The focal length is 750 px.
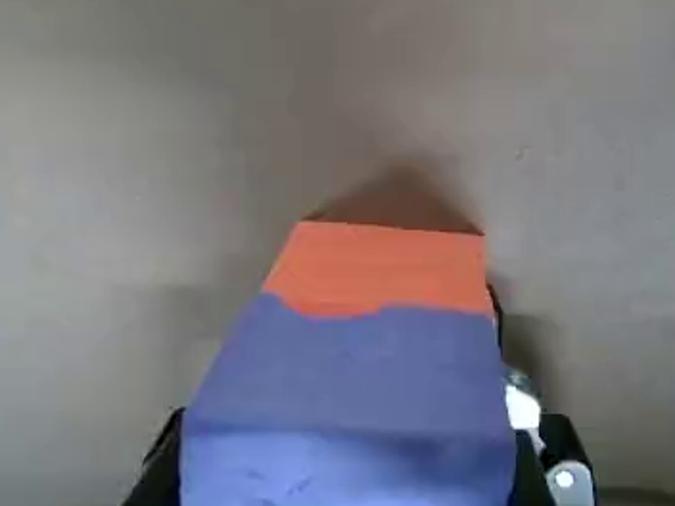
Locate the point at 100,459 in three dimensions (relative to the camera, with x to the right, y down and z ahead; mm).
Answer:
(-87, 76, 289)

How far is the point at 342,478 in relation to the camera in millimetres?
127

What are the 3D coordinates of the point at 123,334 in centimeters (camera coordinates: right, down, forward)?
(-7.3, 2.8, 26.6)

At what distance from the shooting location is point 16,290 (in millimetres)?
266

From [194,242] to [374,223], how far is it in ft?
0.197

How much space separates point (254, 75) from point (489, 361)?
118 mm

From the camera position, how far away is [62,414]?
0.284 meters

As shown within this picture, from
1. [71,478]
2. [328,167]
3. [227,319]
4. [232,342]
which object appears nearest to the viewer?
[232,342]

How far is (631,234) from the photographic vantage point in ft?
0.733

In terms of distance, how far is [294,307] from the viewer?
0.570ft

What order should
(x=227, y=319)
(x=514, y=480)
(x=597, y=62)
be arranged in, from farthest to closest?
(x=227, y=319), (x=597, y=62), (x=514, y=480)

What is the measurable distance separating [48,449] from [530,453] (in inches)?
8.37

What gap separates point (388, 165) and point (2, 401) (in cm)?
17.0

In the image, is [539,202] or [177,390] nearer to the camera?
[539,202]

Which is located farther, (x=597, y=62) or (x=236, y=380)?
(x=597, y=62)

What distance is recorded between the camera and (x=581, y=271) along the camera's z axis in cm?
23.1

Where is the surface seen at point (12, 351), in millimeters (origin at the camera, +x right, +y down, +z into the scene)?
(-115, 35, 276)

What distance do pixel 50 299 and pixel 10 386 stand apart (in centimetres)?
4.1

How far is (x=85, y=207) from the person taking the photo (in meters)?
0.249

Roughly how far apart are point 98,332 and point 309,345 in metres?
0.137

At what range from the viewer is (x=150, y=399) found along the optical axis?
10.83 inches

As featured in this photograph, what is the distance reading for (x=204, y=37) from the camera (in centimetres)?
22.1
